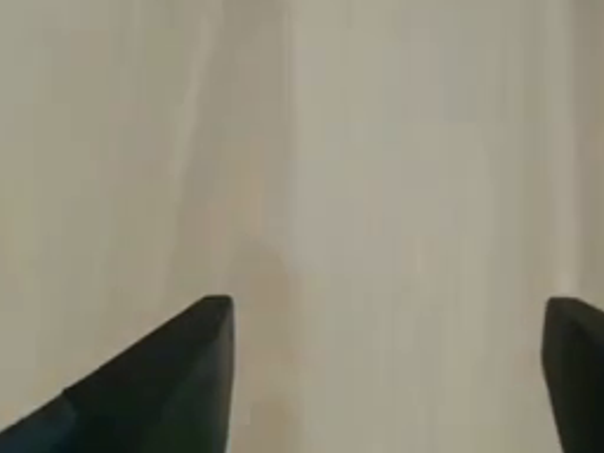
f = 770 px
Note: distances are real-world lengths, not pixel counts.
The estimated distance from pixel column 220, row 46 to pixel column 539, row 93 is 10.3 cm.
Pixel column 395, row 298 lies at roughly 23.9 cm from the camera.
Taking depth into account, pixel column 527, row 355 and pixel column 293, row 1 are 13.4 cm apart.
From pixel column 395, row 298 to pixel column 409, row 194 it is 3.3 cm.
